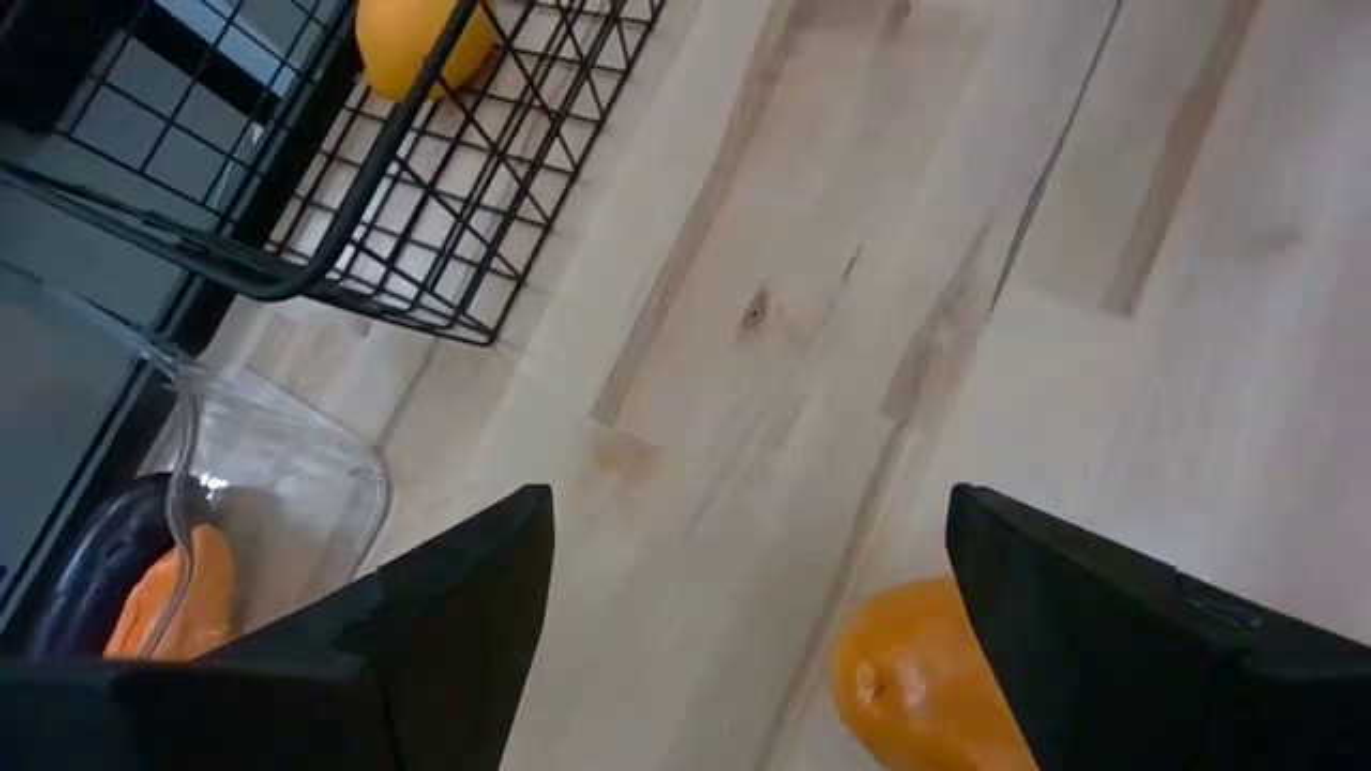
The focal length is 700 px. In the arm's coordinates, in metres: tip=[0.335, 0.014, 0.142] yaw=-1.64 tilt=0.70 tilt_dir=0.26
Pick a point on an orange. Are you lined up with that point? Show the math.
Orange: pixel (915, 692)
Where the gripper would land if lowered vertically: (835, 569)
Gap right in the image: about 0.023 m
Gap up in the image: about -0.036 m
Image right, in the arm's axes = (cos(yaw), sin(yaw)) = (cos(-1.64), sin(-1.64)) = (-0.069, -0.998)
Image up, in the arm's axes = (-sin(yaw), cos(yaw)) = (0.998, -0.069)
Move = gap right * image right + gap up * image up = 0.023 * (-0.069, -0.998) + (-0.036) * (0.998, -0.069) = (-0.038, -0.020) m
Goal = tip + move = (0.335, 0.014) + (-0.038, -0.020) = (0.297, -0.006) m
Length of the move = sqrt((-0.038)^2 + (-0.020)^2) = 0.043 m
Lined up (within 0.02 m)? 0.043 >= 0.02, so no
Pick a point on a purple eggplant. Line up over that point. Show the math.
Purple eggplant: pixel (125, 542)
Where the gripper would land if lowered vertically: (835, 569)
Gap right in the image: about -0.304 m
Gap up in the image: about 0.014 m
Image right, in the arm's axes = (cos(yaw), sin(yaw)) = (cos(-1.64), sin(-1.64)) = (-0.069, -0.998)
Image up, in the arm's axes = (-sin(yaw), cos(yaw)) = (0.998, -0.069)
Move = gap right * image right + gap up * image up = -0.304 * (-0.069, -0.998) + 0.014 * (0.998, -0.069) = (0.035, 0.302) m
Goal = tip + move = (0.335, 0.014) + (0.035, 0.302) = (0.370, 0.316) m
Length of the move = sqrt(0.035^2 + 0.302^2) = 0.304 m
Lined up to begin with (within 0.02 m)? 0.304 >= 0.02, so no
